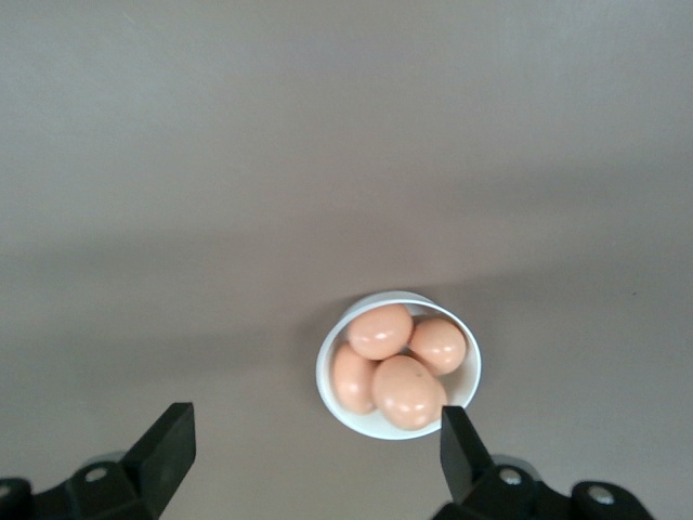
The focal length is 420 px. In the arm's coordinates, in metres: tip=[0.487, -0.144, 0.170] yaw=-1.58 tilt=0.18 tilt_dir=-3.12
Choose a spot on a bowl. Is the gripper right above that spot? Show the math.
Bowl: pixel (460, 384)
Where the gripper would land: (331, 270)
Error right in the image ~ 0.102 m
Error up in the image ~ -0.087 m
Image right, in the arm's axes = (cos(yaw), sin(yaw)) = (cos(-1.58), sin(-1.58)) = (-0.009, -1.000)
Image up, in the arm's axes = (-sin(yaw), cos(yaw)) = (1.000, -0.009)
Move = error right * image right + error up * image up = 0.102 * (-0.009, -1.000) + (-0.087) * (1.000, -0.009) = (-0.088, -0.101) m
New position = tip + move = (0.487, -0.144) + (-0.088, -0.101) = (0.399, -0.245) m
Length of the move = sqrt((-0.088)**2 + (-0.101)**2) = 0.134 m
Lined up (within 0.02 m)? 0.134 >= 0.02, so no
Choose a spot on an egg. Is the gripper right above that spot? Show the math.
Egg: pixel (379, 333)
Where the gripper would land: (331, 270)
Error right in the image ~ 0.035 m
Error up in the image ~ -0.034 m
Image right, in the arm's axes = (cos(yaw), sin(yaw)) = (cos(-1.58), sin(-1.58)) = (-0.009, -1.000)
Image up, in the arm's axes = (-sin(yaw), cos(yaw)) = (1.000, -0.009)
Move = error right * image right + error up * image up = 0.035 * (-0.009, -1.000) + (-0.034) * (1.000, -0.009) = (-0.034, -0.035) m
New position = tip + move = (0.487, -0.144) + (-0.034, -0.035) = (0.453, -0.179) m
Length of the move = sqrt((-0.034)**2 + (-0.035)**2) = 0.049 m
Lined up (within 0.02 m)? 0.049 >= 0.02, so no
